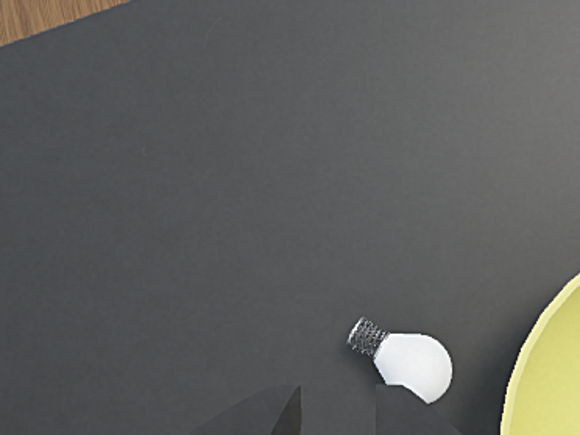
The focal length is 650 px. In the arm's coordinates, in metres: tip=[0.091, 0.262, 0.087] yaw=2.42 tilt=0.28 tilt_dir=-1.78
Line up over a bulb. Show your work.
Bulb: at (406, 359)
Going straight down, the gripper lands at: (387, 356)
Error right in the picture ≈ 0.008 m
Error up in the picture ≈ 0.000 m
Picture right, in the arm's axes = (cos(yaw), sin(yaw)) = (cos(2.42), sin(2.42)) = (-0.751, 0.661)
Picture up, in the arm's axes = (-sin(yaw), cos(yaw)) = (-0.661, -0.751)
Move = error right × picture right + error up × picture up = 0.008 × (-0.751, 0.661) + 0.000 × (-0.661, -0.751) = (-0.006, 0.005) m
Target = tip + move = (0.091, 0.262) + (-0.006, 0.005) = (0.085, 0.267) m
Distance to move = √((-0.006)² + 0.005²) = 0.008 m
Lined up to begin with (within 0.02 m)? 0.008 < 0.02, so yes
